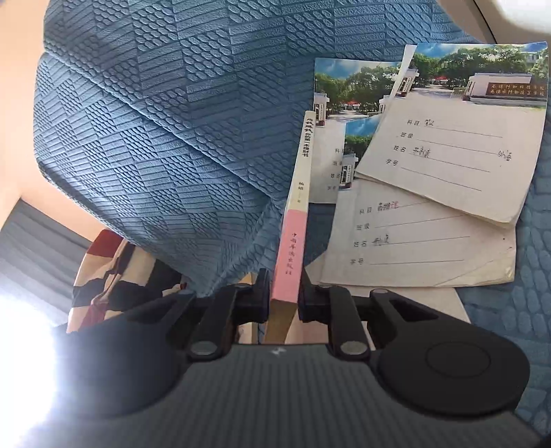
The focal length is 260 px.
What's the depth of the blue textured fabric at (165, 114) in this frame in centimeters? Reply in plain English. Depth: 28.5cm.
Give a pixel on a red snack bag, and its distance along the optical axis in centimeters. I'd need a view that shows the red snack bag, and this one doesn't.
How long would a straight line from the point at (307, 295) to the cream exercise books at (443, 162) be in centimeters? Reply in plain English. 15.2cm or so.
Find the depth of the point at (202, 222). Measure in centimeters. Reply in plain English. About 45.5cm from the camera.
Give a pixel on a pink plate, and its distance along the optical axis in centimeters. I can't answer that: there isn't a pink plate in the photo.
